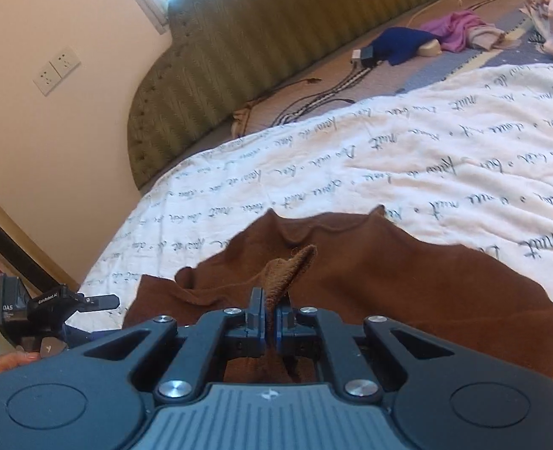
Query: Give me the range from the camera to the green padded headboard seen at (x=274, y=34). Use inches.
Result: Roughly 38.4in from the viewpoint.
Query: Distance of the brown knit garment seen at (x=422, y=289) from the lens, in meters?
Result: Close to 0.248m.
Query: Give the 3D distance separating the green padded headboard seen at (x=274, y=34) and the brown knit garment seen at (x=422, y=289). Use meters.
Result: I'd say 1.035m.
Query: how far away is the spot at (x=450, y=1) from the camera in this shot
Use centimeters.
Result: That's 102.4cm.
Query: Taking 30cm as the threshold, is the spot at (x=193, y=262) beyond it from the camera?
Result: Yes.
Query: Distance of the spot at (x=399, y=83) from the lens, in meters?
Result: Close to 0.662m.
